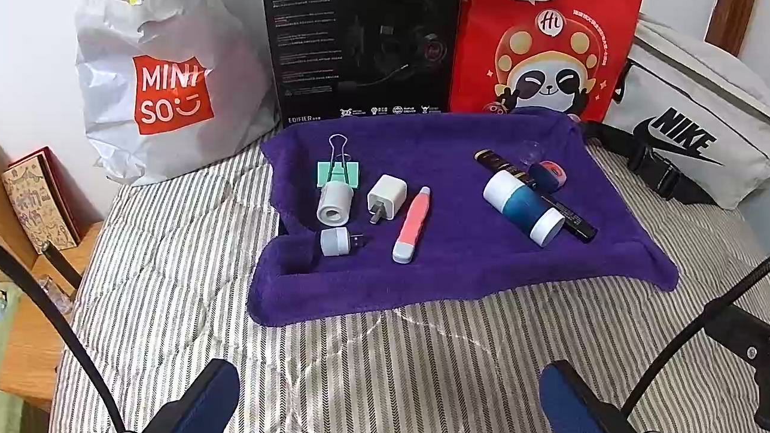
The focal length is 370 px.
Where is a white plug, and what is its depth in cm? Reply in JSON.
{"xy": [387, 195], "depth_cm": 31.8}
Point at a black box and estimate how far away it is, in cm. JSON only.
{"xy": [360, 17], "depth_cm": 32.7}
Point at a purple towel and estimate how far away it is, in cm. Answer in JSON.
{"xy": [423, 146], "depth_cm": 39.8}
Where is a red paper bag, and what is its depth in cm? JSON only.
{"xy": [550, 9], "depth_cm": 31.4}
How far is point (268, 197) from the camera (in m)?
0.363
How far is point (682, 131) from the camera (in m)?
0.357
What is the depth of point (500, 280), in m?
0.281
